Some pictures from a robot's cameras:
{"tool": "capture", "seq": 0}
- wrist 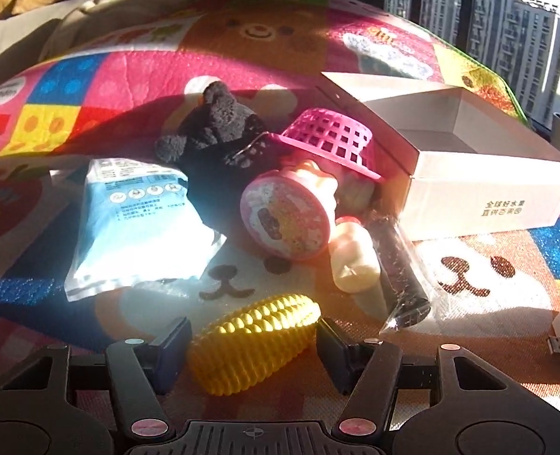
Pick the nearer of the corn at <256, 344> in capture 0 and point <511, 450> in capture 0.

point <511, 450> in capture 0

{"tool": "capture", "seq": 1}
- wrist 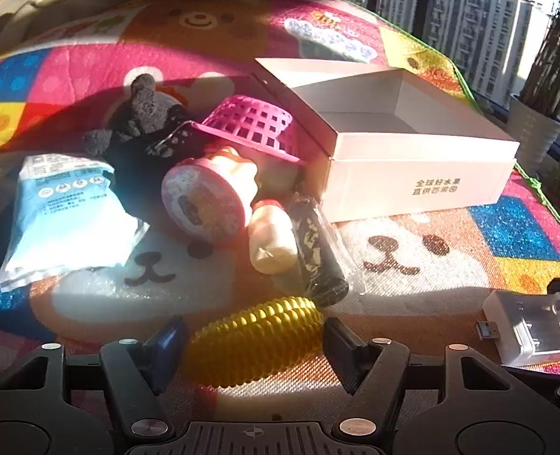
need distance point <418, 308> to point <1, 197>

about 12.6 inches

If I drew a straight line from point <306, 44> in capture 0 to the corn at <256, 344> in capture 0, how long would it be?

about 16.9 inches

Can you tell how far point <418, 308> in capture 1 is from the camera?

about 7.6 inches

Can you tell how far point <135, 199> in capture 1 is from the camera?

about 8.2 inches

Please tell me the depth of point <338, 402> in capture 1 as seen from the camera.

about 5.7 inches

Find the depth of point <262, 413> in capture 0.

about 5.3 inches

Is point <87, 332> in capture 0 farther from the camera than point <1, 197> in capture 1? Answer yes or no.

no

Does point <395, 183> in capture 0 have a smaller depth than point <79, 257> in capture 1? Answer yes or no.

no

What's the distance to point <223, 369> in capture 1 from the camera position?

about 5.0 inches

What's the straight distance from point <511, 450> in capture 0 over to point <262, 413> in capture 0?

about 4.3 inches

